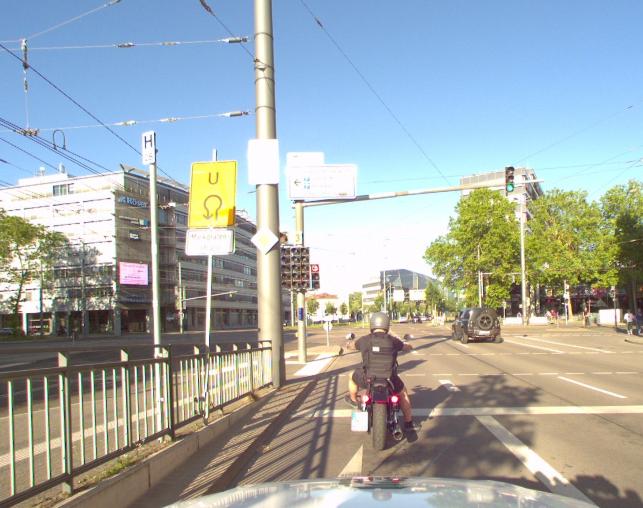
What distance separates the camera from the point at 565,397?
7115 mm

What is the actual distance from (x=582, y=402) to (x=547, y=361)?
704 centimetres

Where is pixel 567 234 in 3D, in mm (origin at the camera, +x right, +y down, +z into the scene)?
(34342, -2677, 56829)

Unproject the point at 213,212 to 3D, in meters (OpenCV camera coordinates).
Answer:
(-1.34, -0.49, 5.74)

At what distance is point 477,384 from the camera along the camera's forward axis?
28.6ft

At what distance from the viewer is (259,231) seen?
931 cm

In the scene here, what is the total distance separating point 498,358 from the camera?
14.2 m

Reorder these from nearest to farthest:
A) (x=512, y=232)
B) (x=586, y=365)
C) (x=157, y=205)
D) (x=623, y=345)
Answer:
(x=157, y=205) → (x=586, y=365) → (x=623, y=345) → (x=512, y=232)

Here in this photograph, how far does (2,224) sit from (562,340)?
6189 cm

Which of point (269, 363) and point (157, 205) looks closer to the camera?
point (157, 205)

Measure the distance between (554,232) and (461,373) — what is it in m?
59.2

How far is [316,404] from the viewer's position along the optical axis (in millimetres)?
7245

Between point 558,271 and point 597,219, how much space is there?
863 cm

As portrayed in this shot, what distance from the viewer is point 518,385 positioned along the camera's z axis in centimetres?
847

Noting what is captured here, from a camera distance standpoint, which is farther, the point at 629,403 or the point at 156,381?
the point at 629,403

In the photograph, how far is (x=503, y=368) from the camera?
1137 cm

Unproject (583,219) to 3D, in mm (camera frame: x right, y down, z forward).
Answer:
(36360, -4732, 56578)

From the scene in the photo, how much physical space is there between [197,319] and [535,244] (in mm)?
58987

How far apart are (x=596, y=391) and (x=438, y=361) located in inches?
240

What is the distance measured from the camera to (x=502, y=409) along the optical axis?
631 centimetres

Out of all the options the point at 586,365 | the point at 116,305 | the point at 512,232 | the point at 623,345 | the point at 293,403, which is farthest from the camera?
the point at 116,305

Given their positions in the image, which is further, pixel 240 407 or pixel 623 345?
pixel 623 345

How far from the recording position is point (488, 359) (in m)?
14.0
